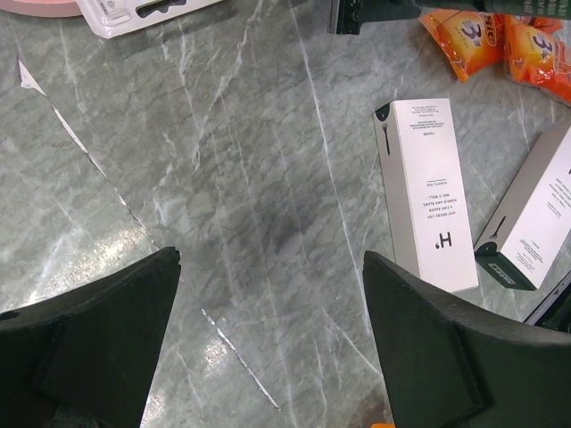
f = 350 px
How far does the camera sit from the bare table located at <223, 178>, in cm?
27.7
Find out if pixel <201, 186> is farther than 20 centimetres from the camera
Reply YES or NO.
YES
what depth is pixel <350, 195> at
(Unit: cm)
30.6
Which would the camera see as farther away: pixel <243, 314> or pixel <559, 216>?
pixel <559, 216>
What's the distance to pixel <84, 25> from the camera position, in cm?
25.6
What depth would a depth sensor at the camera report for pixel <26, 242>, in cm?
23.7
